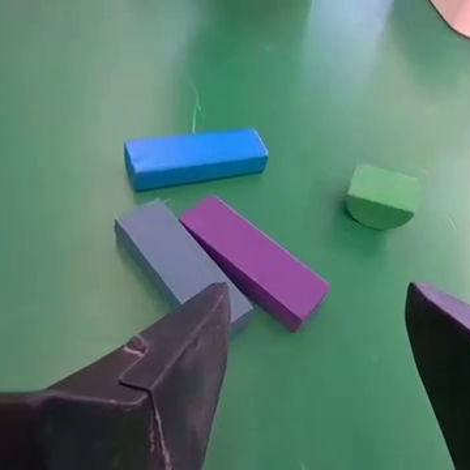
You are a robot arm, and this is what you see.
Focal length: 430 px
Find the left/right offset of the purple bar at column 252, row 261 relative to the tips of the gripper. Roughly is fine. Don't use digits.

Left one inch

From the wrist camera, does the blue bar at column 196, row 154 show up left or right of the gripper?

Left

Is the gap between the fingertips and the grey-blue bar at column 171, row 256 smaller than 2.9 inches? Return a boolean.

False

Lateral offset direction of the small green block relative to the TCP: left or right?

Right

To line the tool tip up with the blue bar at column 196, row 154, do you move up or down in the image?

Up

